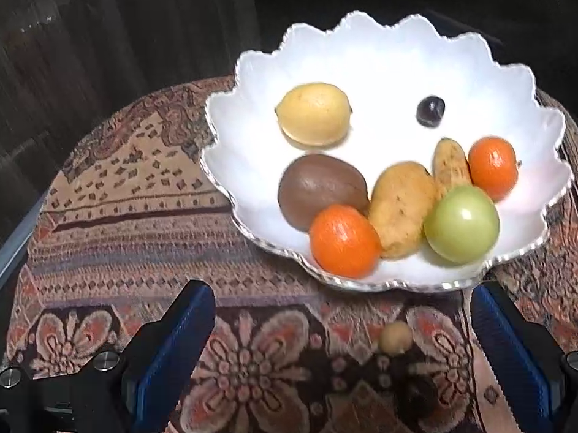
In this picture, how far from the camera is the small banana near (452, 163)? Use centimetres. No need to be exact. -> 28 centimetres
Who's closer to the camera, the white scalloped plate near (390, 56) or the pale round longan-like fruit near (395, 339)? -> the pale round longan-like fruit
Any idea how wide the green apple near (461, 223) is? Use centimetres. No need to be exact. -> 5 centimetres
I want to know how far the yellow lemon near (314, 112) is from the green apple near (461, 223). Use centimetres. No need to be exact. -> 15 centimetres
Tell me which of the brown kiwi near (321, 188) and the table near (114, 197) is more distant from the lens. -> the table
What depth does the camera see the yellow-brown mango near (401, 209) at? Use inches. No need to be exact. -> 10 inches
